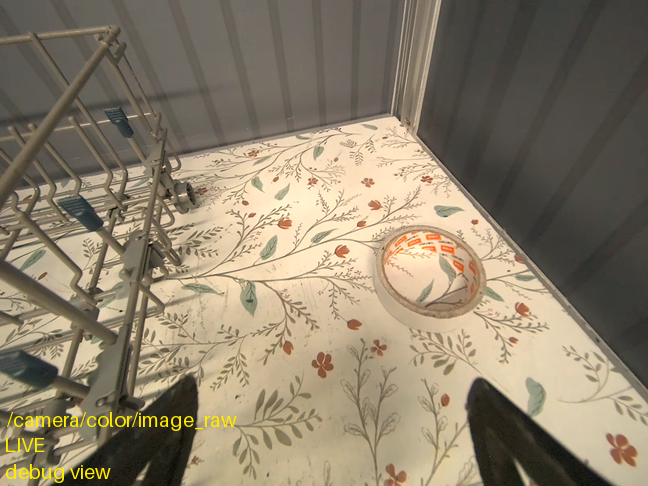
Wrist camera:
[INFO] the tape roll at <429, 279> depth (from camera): 25.5 cm
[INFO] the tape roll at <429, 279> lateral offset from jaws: right by 9.3 cm
